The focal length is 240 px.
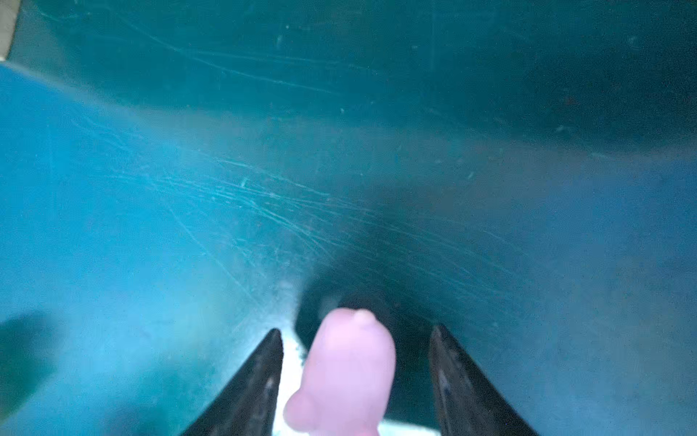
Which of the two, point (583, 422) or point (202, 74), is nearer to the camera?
point (583, 422)

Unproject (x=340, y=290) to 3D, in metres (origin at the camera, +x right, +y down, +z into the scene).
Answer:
(-0.004, 0.036, 0.103)

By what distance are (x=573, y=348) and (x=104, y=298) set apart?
0.665 ft

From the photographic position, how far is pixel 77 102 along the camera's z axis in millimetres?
130

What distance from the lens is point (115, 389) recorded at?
11.4 centimetres

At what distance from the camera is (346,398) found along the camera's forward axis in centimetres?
7.4

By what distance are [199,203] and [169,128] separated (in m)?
0.04

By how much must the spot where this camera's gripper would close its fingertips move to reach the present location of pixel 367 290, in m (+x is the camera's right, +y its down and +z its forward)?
(0.008, -0.015, 0.007)

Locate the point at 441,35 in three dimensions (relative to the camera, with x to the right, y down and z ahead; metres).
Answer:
(0.039, -0.066, 0.106)

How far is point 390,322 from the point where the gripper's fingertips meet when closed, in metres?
0.02

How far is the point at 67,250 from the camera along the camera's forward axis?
0.406ft

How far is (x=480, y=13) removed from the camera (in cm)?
10.4

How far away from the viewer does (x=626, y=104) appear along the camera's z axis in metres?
0.09

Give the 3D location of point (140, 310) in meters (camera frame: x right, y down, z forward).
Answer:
(-0.099, 0.049, 0.115)

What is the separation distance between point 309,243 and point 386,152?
0.05m

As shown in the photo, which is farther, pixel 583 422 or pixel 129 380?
pixel 129 380

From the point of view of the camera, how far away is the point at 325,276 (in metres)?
0.10

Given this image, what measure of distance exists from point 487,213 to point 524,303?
3.4 cm

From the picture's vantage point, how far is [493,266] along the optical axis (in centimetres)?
9.5

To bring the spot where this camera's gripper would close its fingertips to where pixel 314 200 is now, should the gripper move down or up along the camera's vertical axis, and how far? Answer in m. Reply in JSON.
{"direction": "up", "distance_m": 0.050}

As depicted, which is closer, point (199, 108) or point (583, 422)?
point (583, 422)

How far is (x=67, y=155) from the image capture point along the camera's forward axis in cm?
12.8

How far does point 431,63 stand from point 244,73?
0.284 feet

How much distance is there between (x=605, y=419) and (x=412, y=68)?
0.465ft

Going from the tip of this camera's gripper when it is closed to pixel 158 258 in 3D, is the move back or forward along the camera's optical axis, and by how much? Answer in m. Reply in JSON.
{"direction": "forward", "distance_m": 0.022}
